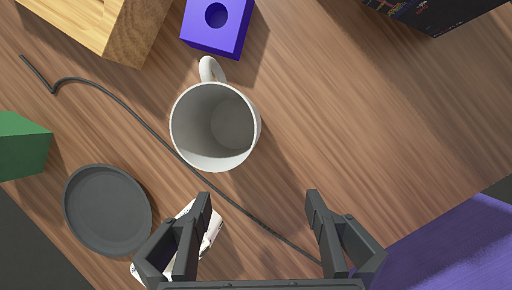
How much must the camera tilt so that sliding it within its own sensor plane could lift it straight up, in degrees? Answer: 79
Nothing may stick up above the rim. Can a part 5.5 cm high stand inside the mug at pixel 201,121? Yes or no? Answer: yes
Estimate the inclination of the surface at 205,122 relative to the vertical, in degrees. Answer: 6
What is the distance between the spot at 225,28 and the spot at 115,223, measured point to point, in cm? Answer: 30.1
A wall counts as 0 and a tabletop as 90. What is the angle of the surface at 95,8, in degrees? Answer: 90
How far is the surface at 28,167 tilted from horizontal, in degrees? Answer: 90
